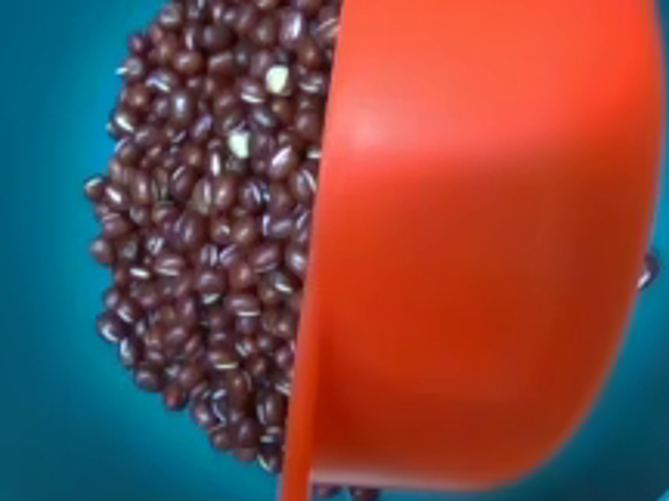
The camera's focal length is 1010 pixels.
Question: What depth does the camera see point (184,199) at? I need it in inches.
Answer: 8.9 in

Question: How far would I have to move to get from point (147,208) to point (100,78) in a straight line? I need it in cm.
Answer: 3.3 cm

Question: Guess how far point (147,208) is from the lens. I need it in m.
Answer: 0.231 m

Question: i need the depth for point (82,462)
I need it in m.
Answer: 0.200 m

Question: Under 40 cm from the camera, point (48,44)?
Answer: yes

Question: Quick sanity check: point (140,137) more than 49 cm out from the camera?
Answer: no

